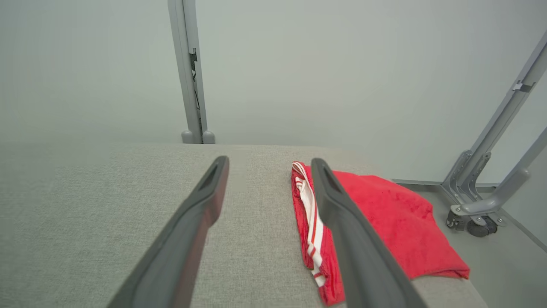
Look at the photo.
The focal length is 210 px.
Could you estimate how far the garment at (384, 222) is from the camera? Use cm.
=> 26.1 cm
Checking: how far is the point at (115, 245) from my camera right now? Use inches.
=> 8.8 in
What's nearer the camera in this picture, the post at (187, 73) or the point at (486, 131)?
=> The post at (187, 73)
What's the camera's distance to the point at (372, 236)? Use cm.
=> 6.5 cm
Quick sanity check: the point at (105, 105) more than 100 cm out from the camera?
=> No
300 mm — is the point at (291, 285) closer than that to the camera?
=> Yes
